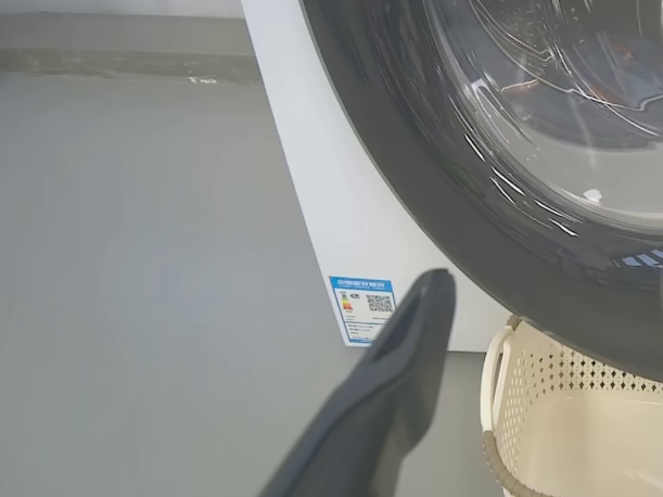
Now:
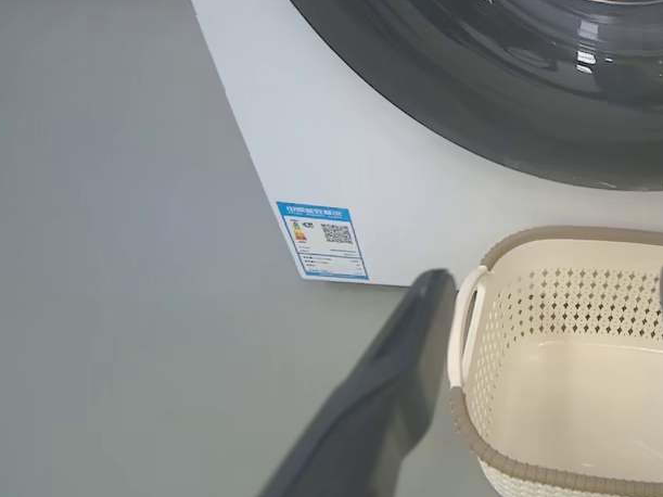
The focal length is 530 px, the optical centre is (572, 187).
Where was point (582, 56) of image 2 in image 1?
[586, 149]
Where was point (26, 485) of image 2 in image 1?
out of view
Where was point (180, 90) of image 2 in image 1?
[233, 182]
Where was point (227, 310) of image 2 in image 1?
[279, 378]
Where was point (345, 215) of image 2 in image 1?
[387, 286]
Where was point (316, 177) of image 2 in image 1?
[364, 253]
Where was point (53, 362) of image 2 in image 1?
[125, 428]
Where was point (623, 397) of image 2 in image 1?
[639, 448]
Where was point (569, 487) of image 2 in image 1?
out of view
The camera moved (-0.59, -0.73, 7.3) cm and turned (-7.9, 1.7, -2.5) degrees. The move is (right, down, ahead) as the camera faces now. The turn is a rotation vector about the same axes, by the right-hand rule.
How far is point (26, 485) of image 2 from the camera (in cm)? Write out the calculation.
Match in image 1: out of view, so can't triangulate
Depth by eye ≈ 38.6 cm
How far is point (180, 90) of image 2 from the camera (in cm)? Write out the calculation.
Match in image 1: (233, 182)
Lens distortion: too large to triangulate
Depth by eye ≈ 75.2 cm
